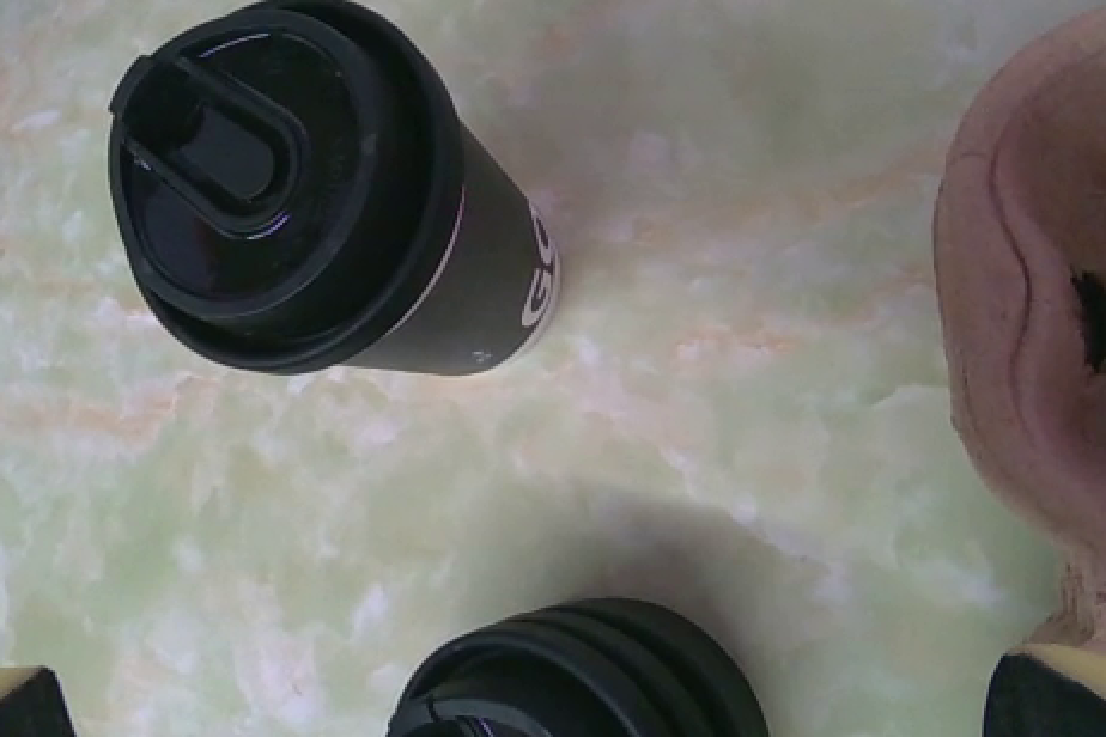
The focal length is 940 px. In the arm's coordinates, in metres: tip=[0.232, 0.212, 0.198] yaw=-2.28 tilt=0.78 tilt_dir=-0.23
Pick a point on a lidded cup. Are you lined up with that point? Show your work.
Lidded cup: pixel (484, 269)
Spot straight below the gripper: (804, 608)
Gap right in the picture ~ -0.058 m
Gap up in the picture ~ 0.085 m
Picture right, in the arm's axes = (cos(yaw), sin(yaw)) = (cos(-2.28), sin(-2.28)) = (-0.651, -0.759)
Picture up, in the arm's axes = (-sin(yaw), cos(yaw)) = (0.759, -0.651)
Move = gap right * picture right + gap up * picture up = -0.058 * (-0.651, -0.759) + 0.085 * (0.759, -0.651) = (0.102, -0.011) m
Goal = tip + move = (0.232, 0.212) + (0.102, -0.011) = (0.334, 0.201) m
Length of the move = sqrt(0.102**2 + (-0.011)**2) = 0.103 m
Lined up (within 0.02 m)? 0.103 >= 0.02, so no
